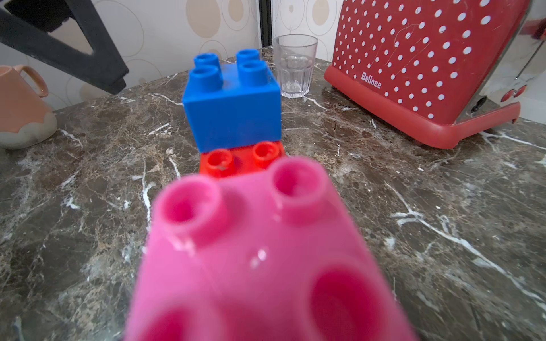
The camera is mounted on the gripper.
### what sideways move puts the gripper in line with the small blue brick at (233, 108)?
1.3 cm to the left.

